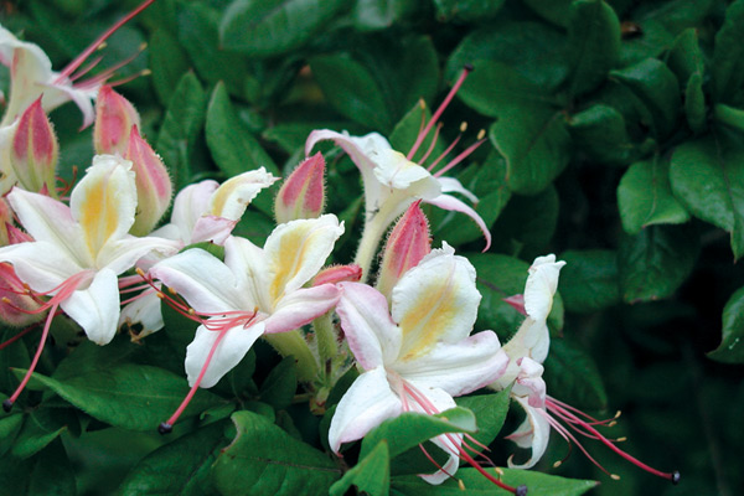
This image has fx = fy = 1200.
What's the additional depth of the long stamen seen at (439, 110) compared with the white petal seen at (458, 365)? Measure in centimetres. 6.8 cm.
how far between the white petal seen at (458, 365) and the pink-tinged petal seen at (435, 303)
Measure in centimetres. 1.7 cm.
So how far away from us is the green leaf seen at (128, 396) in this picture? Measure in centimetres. 30.3 cm.
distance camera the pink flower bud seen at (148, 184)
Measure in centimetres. 32.6 cm.
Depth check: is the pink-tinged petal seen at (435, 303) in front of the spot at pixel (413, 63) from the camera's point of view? Yes.
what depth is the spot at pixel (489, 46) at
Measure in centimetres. 41.1 cm.
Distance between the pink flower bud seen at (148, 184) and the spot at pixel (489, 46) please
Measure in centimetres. 14.2 cm.
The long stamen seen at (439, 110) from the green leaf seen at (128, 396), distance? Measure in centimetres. 12.9 cm.
